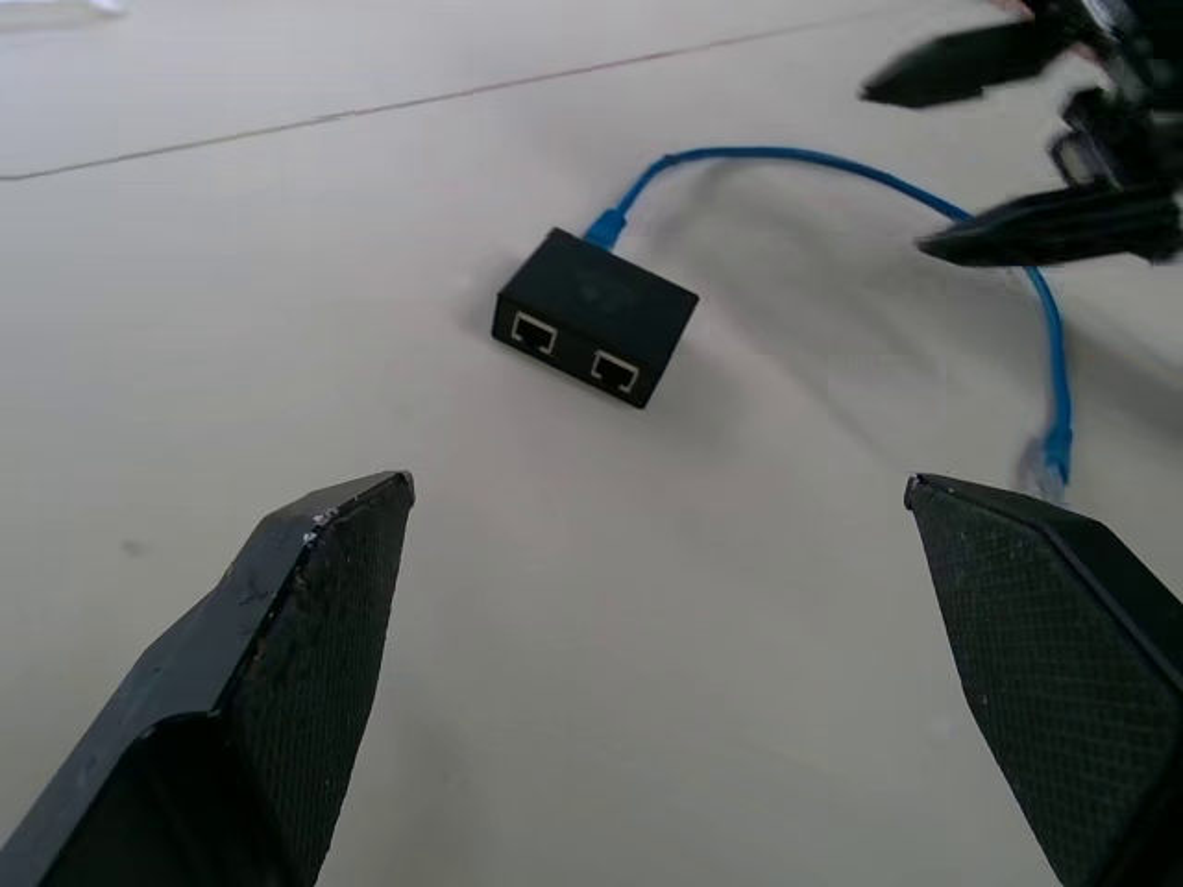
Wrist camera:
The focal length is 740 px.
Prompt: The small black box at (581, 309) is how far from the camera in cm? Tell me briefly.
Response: From the viewpoint of this photo, the small black box at (581, 309) is 21.8 cm away.

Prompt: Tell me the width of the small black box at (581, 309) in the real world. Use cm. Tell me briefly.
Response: The width across the small black box at (581, 309) works out to 5.2 cm.

